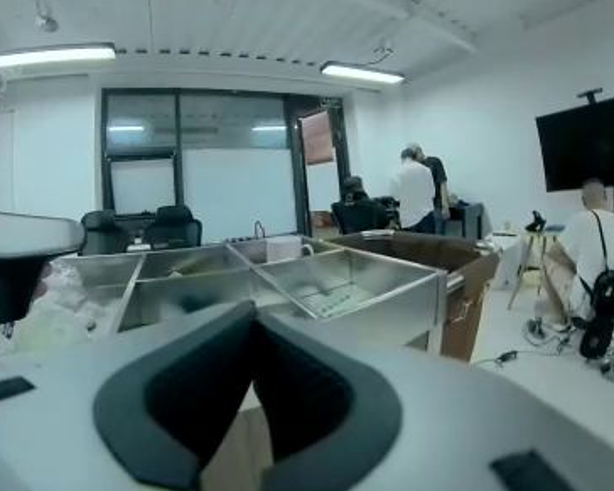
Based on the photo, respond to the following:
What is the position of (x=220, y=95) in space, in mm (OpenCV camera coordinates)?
(-1089, -1926, 2745)

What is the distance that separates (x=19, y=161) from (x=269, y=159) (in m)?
3.10

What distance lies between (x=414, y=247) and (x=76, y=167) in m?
3.06

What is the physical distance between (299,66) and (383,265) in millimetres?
3246

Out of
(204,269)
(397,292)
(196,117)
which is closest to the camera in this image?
(397,292)

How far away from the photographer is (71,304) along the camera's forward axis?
0.38 meters

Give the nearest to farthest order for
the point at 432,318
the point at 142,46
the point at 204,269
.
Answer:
the point at 432,318
the point at 204,269
the point at 142,46

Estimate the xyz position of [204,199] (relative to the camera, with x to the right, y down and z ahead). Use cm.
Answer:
(-126.1, -53.5, 294.1)

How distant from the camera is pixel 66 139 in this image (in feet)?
5.82

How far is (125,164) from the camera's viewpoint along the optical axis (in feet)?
7.82

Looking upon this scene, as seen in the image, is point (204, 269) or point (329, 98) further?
point (329, 98)

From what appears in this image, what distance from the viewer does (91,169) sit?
2.00m

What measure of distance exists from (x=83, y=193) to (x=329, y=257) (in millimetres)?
2857

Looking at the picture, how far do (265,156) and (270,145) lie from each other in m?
0.17

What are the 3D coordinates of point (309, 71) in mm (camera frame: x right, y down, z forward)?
(118, -2236, 2824)

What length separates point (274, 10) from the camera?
5.338 ft

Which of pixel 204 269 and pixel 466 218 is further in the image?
pixel 466 218

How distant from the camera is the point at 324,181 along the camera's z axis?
381.1 cm

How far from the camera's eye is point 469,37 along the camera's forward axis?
7.040 ft

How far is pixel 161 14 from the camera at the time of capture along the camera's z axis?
4.358ft

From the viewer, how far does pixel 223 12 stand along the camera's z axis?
4.981 feet

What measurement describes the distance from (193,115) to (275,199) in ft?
5.19

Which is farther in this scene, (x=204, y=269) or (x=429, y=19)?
(x=429, y=19)
